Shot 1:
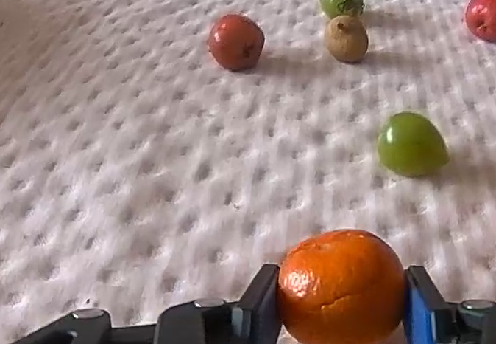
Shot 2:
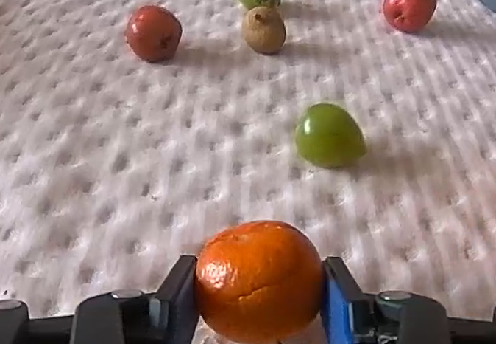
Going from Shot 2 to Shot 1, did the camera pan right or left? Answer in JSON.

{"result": "left"}

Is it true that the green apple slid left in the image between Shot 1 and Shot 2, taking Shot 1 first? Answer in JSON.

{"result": "yes"}

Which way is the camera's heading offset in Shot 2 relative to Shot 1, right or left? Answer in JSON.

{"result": "right"}

